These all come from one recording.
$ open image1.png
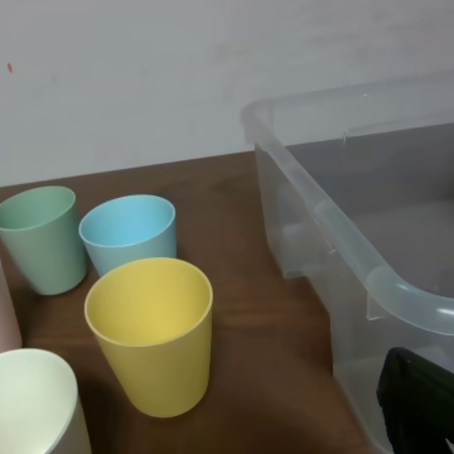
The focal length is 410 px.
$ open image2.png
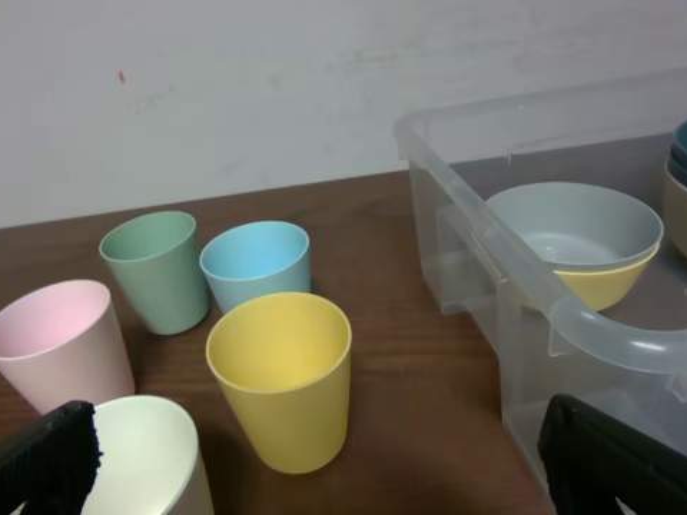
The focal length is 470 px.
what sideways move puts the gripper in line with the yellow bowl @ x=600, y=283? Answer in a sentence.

It's 18.6 cm right.

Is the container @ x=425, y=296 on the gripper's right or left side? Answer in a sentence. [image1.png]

That's right.

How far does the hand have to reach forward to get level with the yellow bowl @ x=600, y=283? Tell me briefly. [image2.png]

18.7 cm or so.

